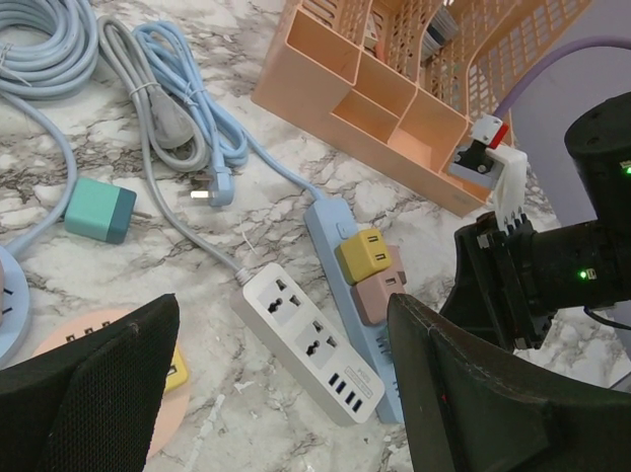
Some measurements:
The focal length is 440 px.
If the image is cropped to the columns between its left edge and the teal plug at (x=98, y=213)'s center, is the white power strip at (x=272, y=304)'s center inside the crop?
no
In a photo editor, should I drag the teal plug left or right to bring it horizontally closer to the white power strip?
right
